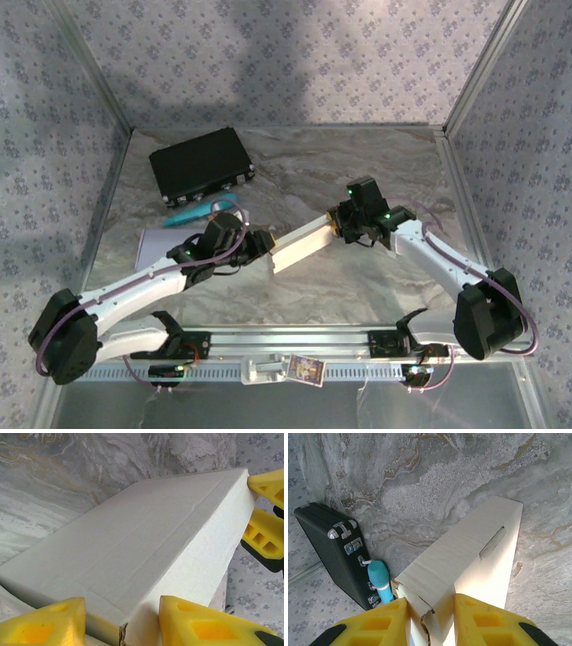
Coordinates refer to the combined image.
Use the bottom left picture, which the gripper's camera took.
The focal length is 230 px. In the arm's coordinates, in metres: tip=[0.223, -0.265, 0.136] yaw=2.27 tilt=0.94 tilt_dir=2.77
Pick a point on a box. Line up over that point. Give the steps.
Box: at (132, 540)
Spot straight below the gripper: (120, 609)
Offset right in the picture ≈ 0.046 m
Offset up in the picture ≈ 0.022 m
Picture right, in the arm's axes = (cos(yaw), sin(yaw)) = (cos(2.27), sin(2.27)) = (-0.644, 0.765)
Picture up, in the arm's axes = (-sin(yaw), cos(yaw)) = (-0.765, -0.644)
Move = offset right × picture right + offset up × picture up = 0.046 × (-0.644, 0.765) + 0.022 × (-0.765, -0.644) = (-0.046, 0.021) m
Target = tip + move = (0.223, -0.265) + (-0.046, 0.021) = (0.177, -0.244) m
Length of the move = √((-0.046)² + 0.021²) = 0.051 m
Lined up before moving (within 0.02 m)? 0.051 ≥ 0.02, so no
